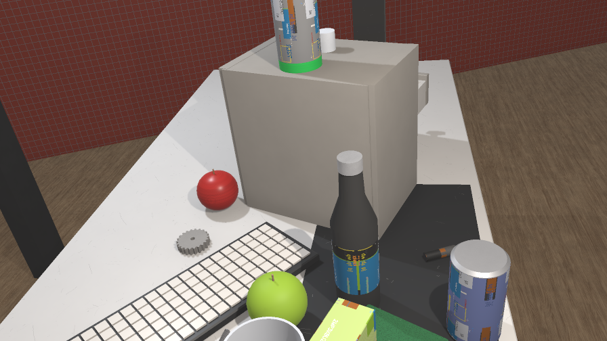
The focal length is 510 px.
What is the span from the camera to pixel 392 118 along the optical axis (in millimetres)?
774

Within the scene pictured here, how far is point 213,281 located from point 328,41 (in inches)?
16.22

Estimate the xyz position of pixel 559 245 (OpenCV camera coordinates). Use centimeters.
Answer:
(106.7, 31.2, 214.6)

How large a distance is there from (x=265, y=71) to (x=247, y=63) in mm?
53

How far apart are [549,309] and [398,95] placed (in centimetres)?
145.4

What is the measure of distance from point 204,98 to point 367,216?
907 millimetres

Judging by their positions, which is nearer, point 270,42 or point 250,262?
point 250,262

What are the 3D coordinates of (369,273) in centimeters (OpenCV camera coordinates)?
(8.4, 13.1, 65.7)

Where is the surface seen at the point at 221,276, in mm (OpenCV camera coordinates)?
(-121, 157, 763)

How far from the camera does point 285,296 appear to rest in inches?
25.40

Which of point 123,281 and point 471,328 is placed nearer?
point 471,328

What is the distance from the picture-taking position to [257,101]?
2.641 ft

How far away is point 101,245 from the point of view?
887mm

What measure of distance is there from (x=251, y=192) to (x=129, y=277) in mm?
248

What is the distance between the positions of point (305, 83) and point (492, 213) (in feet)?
6.16

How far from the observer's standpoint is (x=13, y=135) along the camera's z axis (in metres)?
2.06

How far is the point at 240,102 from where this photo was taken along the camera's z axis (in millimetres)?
823

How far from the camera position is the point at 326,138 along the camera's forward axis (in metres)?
0.77

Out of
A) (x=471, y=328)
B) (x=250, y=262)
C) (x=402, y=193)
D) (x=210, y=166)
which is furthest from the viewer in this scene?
(x=210, y=166)

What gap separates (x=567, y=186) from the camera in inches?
98.22

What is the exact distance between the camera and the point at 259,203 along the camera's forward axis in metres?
0.92

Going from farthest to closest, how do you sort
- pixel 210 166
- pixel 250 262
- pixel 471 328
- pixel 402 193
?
pixel 210 166, pixel 402 193, pixel 250 262, pixel 471 328
